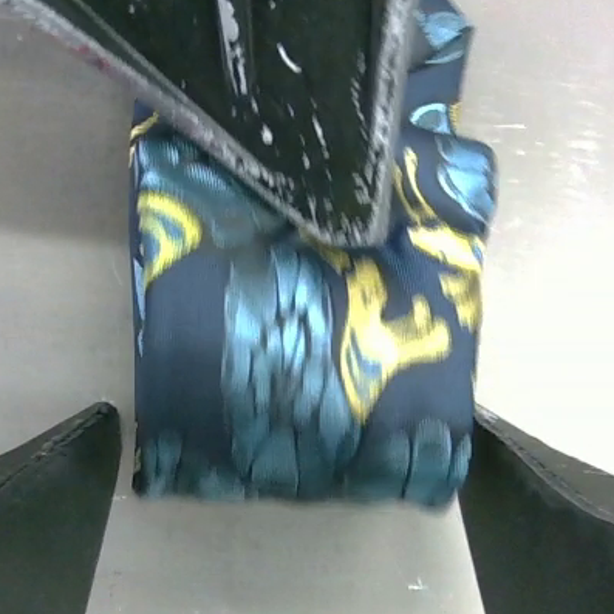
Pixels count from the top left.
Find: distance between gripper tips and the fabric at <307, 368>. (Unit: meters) 0.048m from the fingertips.
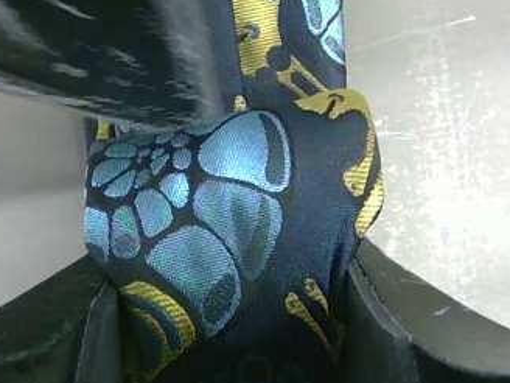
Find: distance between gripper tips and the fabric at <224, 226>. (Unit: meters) 0.039m from the fingertips.
